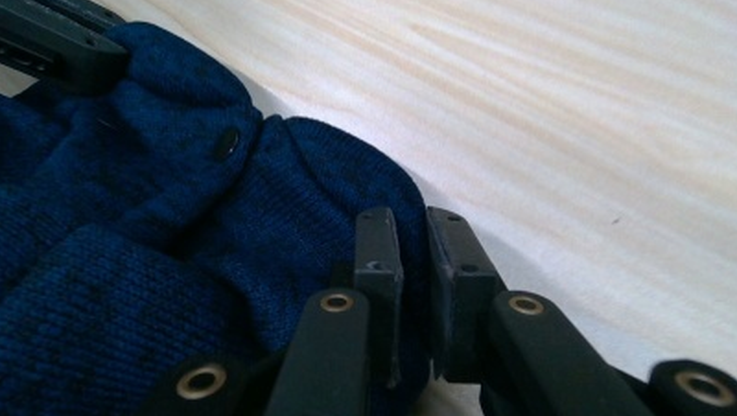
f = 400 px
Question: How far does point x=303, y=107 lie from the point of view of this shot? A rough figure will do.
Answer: Estimated at 15cm.

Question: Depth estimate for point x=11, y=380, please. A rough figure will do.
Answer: That's 7cm.

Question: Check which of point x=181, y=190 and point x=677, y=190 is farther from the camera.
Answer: That would be point x=677, y=190.

